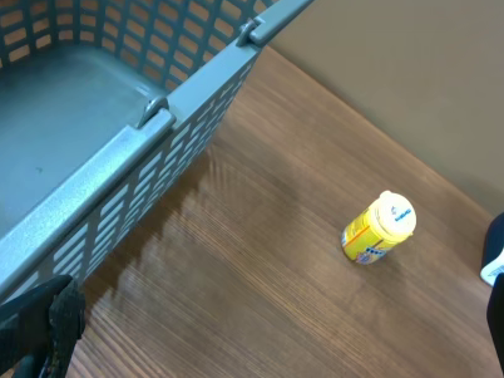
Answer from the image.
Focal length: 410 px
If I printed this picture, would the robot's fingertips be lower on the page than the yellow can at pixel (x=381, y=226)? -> Yes.
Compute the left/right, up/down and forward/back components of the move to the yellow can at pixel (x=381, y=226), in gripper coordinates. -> Right: 10.9 cm, down: 21.0 cm, forward: 31.2 cm.
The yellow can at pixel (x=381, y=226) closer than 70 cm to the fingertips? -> Yes.
